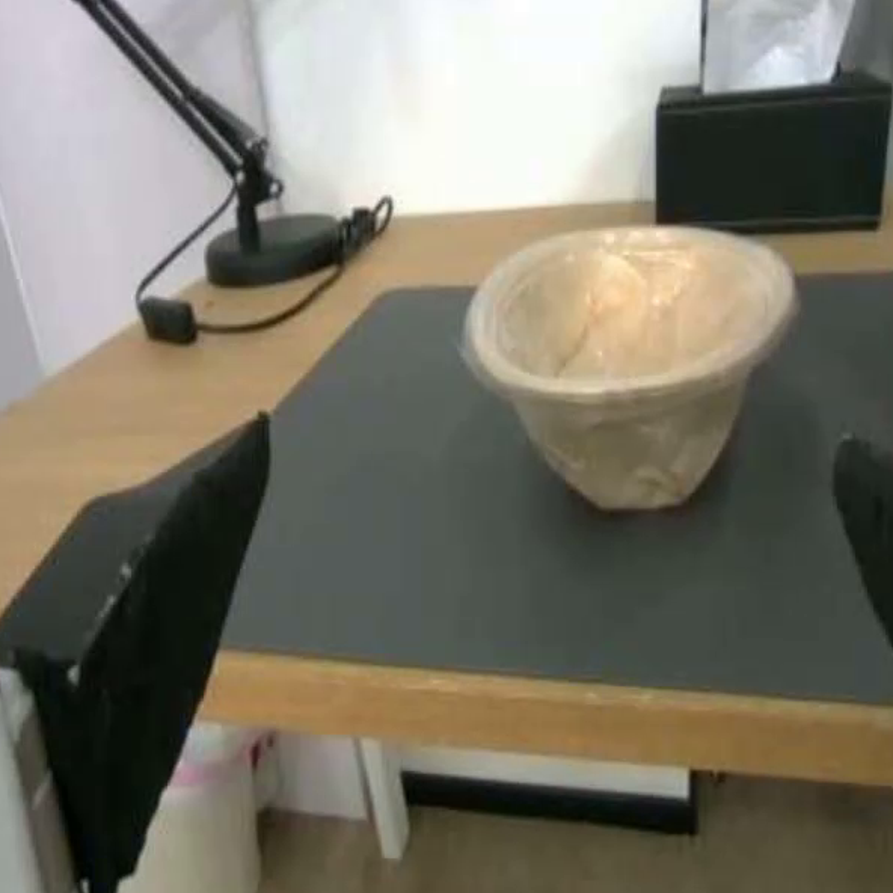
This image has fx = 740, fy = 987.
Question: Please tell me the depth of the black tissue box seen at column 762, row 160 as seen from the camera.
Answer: The camera is 655 millimetres from the black tissue box seen at column 762, row 160.

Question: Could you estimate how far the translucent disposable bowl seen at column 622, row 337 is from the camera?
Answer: Approximately 413 millimetres.

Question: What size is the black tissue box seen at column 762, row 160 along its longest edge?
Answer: Looks like 196 millimetres.

